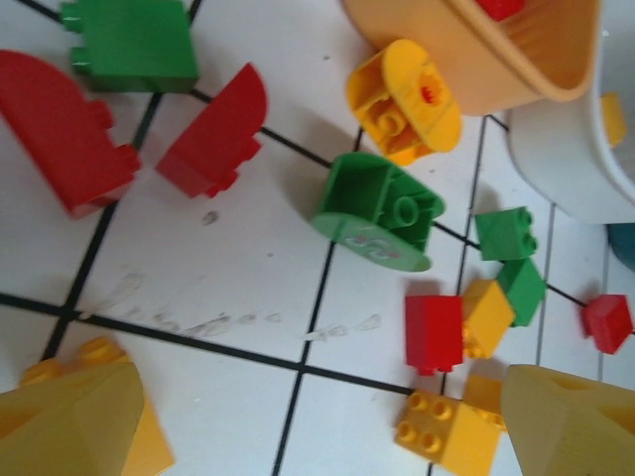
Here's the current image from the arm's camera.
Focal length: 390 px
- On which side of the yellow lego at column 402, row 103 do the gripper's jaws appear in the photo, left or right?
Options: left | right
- left
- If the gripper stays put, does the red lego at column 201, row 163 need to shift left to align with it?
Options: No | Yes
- No
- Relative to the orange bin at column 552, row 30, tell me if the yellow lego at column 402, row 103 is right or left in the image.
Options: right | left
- left
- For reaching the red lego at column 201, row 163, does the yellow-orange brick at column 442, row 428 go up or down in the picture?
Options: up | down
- up
